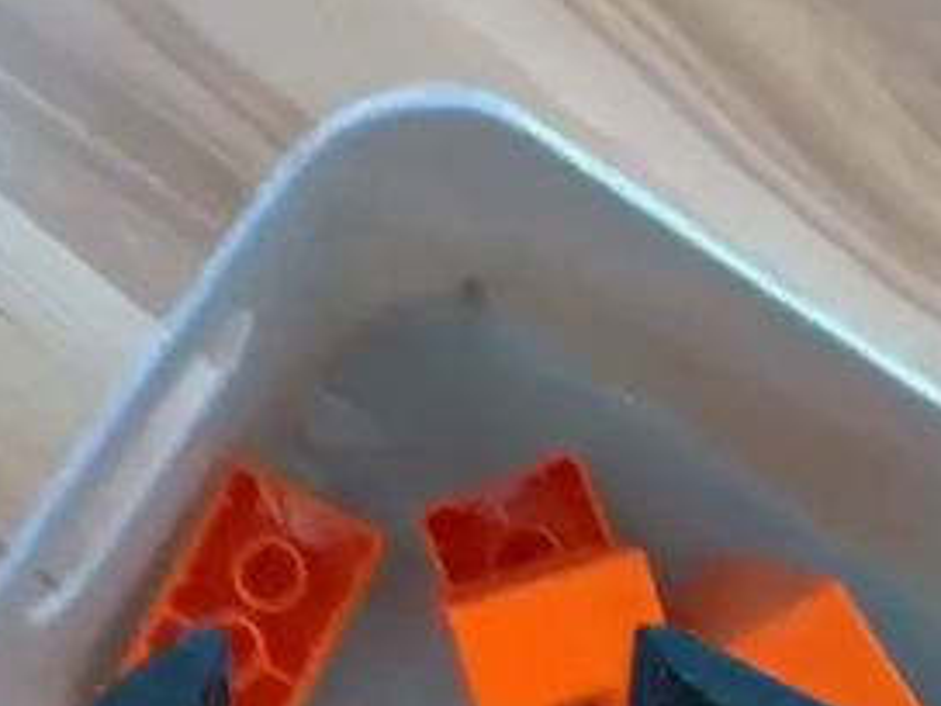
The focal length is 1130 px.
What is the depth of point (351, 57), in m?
0.235
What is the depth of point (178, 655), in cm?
9.8
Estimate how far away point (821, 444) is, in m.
0.195
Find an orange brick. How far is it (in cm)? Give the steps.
Pixel: (541, 628)
Opposite edges: (465, 668), (657, 609)
Apparent span = √((657 − 465)² + (668 − 609)²) = 201 px
Actual span ≈ 3.1 cm
Depth = focal length × actual span / apparent span = 1130 × 3.1 / 201 = 17.4 cm
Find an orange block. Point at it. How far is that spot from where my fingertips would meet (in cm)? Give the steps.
Where the fingertips would meet: pixel (444, 674), depth ≈ 10.9 cm
Orange block: pixel (271, 569), depth ≈ 20.8 cm
Ahead = object depth − fingertip depth = 20.8 − 10.9 = 9.9 cm
Right of the fingertips ≈ -2.2 cm
Down from the fingertips ≈ -0.3 cm
Straight-line distance = √(ahead² + right² + down²) = √(9.9² + (-2.2)² + (-0.3)²) = 10.1 cm
